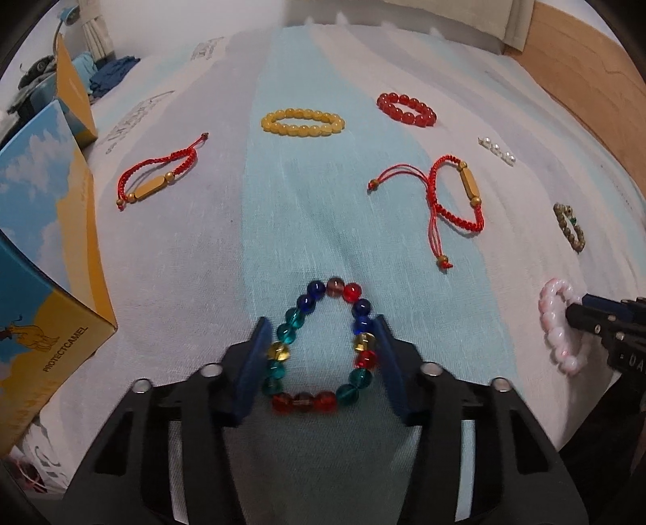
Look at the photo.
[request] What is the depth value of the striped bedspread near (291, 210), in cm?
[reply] 15.0cm
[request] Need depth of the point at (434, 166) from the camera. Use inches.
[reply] 6.6in
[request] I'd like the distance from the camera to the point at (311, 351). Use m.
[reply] 0.109m
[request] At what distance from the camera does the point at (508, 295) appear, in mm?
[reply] 122mm
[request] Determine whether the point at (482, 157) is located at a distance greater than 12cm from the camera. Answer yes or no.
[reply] yes
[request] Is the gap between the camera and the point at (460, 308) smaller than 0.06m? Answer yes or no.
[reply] no
